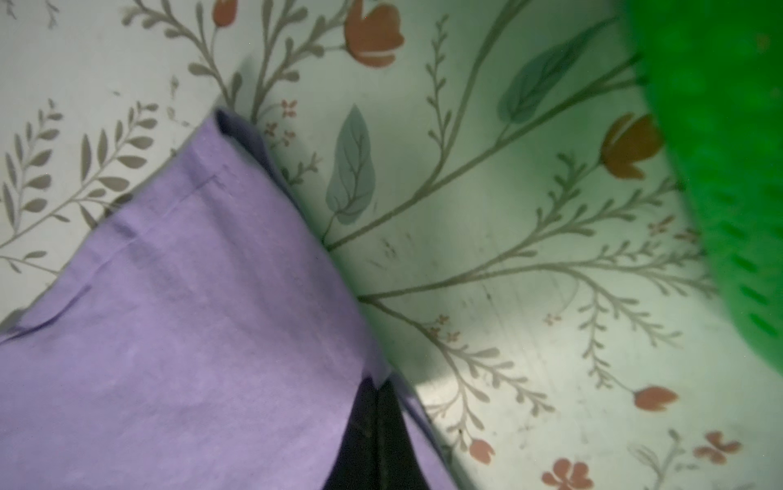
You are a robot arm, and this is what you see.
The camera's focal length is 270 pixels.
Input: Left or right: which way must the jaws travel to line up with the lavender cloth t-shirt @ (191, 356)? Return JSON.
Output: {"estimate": "left"}
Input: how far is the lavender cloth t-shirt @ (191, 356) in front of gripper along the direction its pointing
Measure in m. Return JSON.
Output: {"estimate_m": 0.012}
